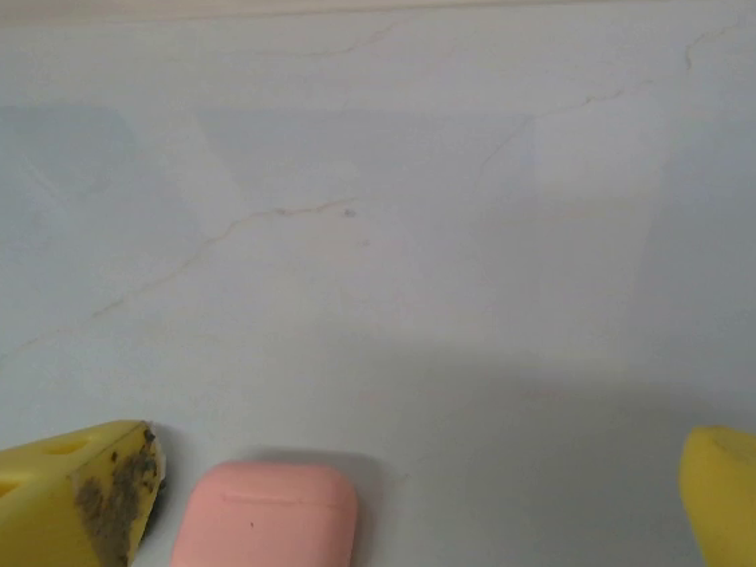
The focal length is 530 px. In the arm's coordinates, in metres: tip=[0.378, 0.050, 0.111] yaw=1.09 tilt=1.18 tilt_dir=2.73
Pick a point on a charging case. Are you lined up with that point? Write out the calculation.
Charging case: at (263, 523)
Spot straight below the gripper: (468, 563)
Gap right in the picture: about -0.063 m
Gap up in the picture: about 0.009 m
Picture right, in the arm's axes = (cos(yaw), sin(yaw)) = (cos(1.09), sin(1.09)) = (0.462, 0.887)
Picture up, in the arm's axes = (-sin(yaw), cos(yaw)) = (-0.887, 0.462)
Move = gap right * picture right + gap up * picture up = -0.063 * (0.462, 0.887) + 0.009 * (-0.887, 0.462) = (-0.037, -0.052) m
New position = tip + move = (0.378, 0.050) + (-0.037, -0.052) = (0.341, -0.002) m
Length of the move = sqrt((-0.037)^2 + (-0.052)^2) = 0.064 m
Lined up (within 0.02 m)? 0.064 >= 0.02, so no
